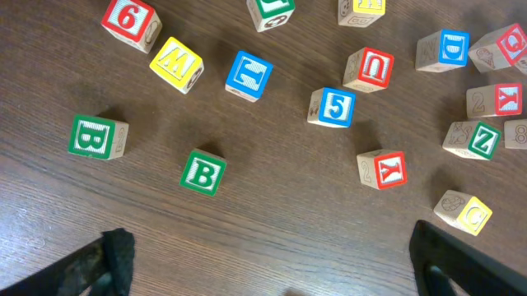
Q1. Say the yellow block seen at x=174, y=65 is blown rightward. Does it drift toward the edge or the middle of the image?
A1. the middle

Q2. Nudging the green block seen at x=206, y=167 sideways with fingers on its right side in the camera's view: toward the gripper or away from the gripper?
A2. away from the gripper

